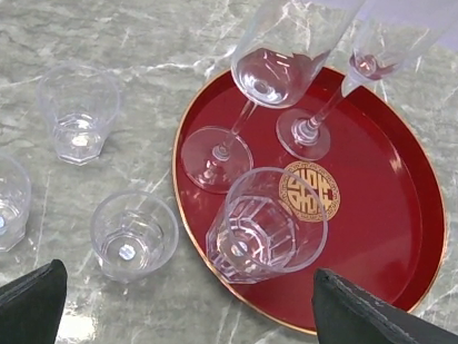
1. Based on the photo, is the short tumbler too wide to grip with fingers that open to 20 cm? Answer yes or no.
No
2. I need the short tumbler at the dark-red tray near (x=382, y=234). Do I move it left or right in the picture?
Right
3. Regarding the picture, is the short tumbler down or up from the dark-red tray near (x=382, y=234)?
Up
